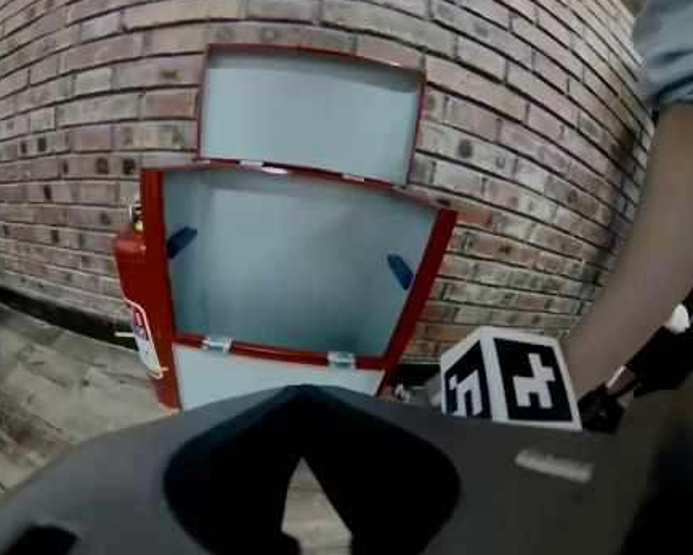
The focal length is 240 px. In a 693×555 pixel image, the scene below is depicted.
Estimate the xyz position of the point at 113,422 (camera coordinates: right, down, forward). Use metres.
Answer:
(-0.494, 0.337, 0.333)

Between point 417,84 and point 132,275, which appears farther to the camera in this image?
point 417,84

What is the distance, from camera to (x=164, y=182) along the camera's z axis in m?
0.20

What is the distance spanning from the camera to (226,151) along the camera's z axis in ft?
1.10

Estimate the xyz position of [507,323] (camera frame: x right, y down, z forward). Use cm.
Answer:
(47.0, 13.1, 66.4)

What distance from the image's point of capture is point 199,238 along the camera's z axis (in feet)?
1.18

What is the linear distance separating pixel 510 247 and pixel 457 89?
1.193 feet

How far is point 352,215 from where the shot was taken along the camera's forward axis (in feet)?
1.37

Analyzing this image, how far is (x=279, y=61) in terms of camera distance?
0.991 ft

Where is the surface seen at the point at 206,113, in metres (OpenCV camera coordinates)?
(-0.223, -0.281, 0.311)

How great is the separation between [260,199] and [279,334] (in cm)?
29.2

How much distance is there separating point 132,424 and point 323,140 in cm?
70.3

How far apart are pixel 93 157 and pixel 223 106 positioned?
30.9cm

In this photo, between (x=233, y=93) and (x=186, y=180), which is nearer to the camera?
(x=186, y=180)

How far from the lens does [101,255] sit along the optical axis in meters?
0.39

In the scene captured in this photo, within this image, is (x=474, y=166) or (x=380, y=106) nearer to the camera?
(x=380, y=106)

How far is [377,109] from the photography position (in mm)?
362

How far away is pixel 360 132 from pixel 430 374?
666 millimetres

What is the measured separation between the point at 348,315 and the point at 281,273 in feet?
0.55

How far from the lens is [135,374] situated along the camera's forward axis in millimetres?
455

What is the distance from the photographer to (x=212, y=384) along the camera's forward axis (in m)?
0.31
